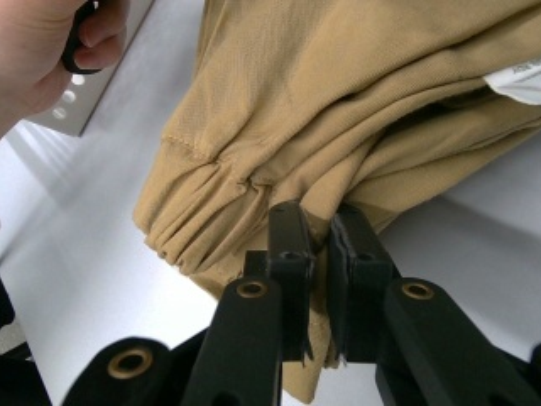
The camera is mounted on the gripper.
Between point 81,131 and point 480,195, the one lying at greater depth is point 81,131.
In this photo, of point 359,241 and point 43,269, the one closer to the camera is point 359,241.
In camera coordinates, point 46,285 has a depth of 27.3 centimetres.
Seen from the camera, point 2,276 lies at a depth of 31.9 centimetres.
Looking through the camera, point 531,257 is about 11.2 centimetres away.
